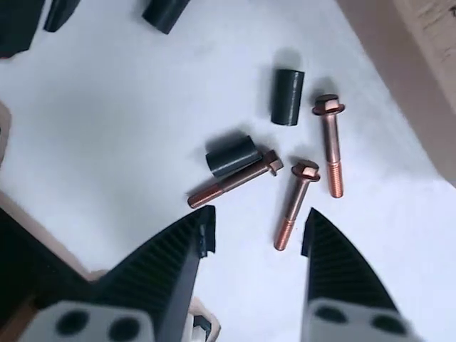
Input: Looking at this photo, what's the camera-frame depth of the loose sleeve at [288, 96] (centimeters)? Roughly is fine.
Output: 19 cm
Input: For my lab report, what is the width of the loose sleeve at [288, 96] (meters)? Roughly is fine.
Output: 0.02 m
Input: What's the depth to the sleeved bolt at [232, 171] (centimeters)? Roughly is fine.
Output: 22 cm
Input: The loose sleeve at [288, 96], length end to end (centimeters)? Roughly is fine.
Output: 3 cm
